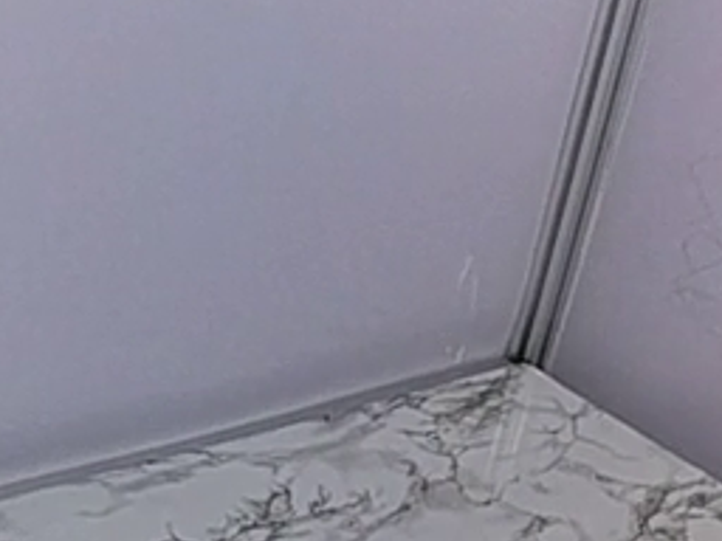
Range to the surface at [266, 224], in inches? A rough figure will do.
26in or so.
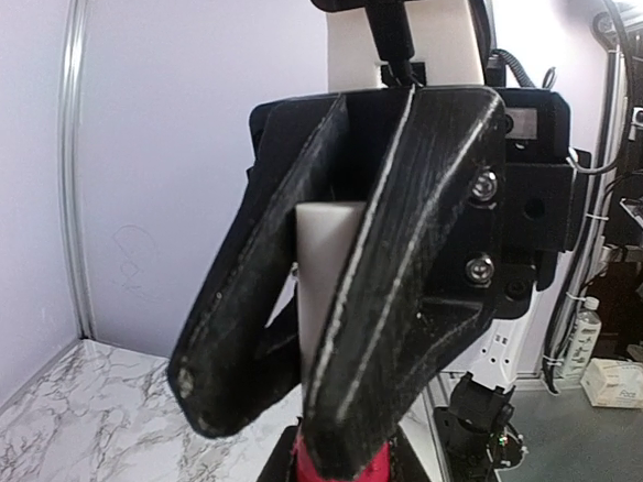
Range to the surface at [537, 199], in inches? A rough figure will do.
4in or so.
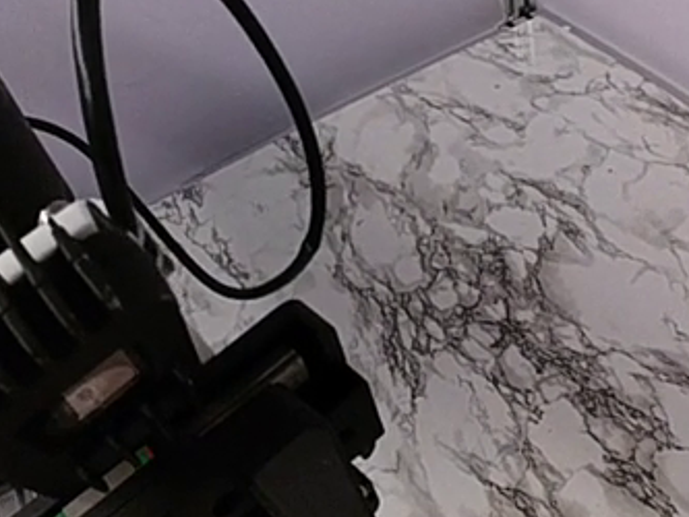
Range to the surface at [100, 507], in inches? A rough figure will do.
5in or so.
